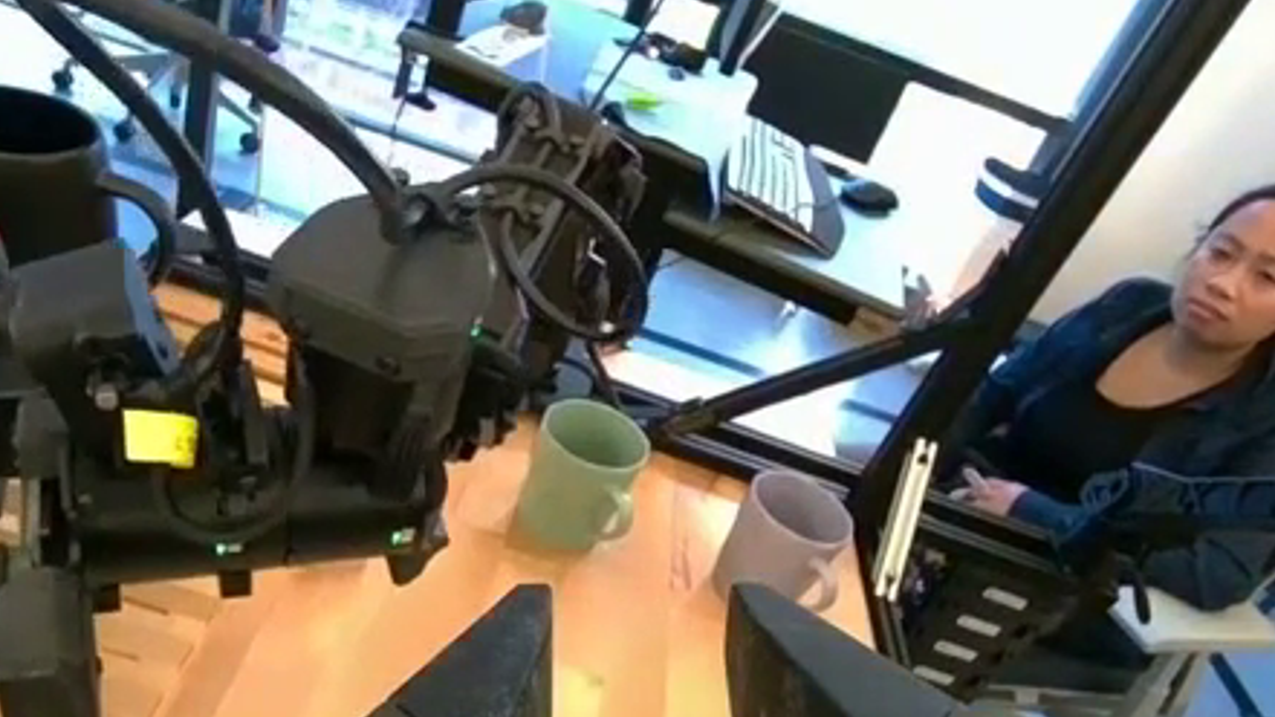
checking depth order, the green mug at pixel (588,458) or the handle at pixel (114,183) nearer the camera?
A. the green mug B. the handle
B

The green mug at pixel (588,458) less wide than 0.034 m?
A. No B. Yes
A

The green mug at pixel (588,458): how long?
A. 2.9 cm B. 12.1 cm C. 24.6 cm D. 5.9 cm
B

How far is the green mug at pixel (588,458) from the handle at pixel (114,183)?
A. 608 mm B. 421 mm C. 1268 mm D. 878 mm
B

